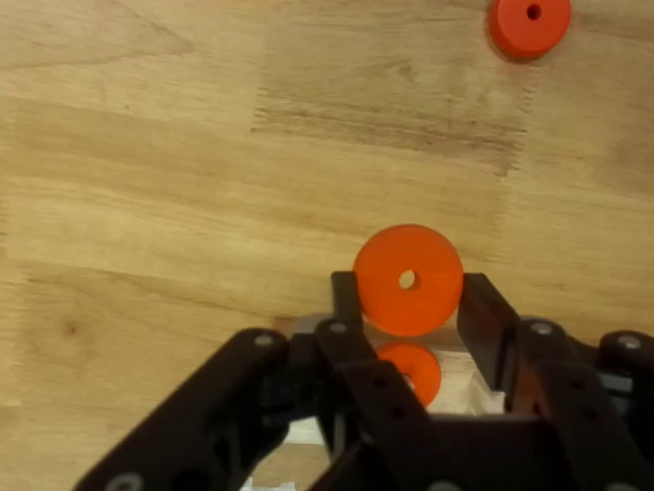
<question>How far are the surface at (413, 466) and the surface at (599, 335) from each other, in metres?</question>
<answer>0.238</answer>
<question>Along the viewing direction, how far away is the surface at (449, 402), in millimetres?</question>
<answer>260</answer>
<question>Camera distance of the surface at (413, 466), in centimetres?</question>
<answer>7.3</answer>
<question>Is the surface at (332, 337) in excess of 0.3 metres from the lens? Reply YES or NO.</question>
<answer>NO</answer>
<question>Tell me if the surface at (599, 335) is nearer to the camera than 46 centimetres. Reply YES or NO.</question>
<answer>YES</answer>
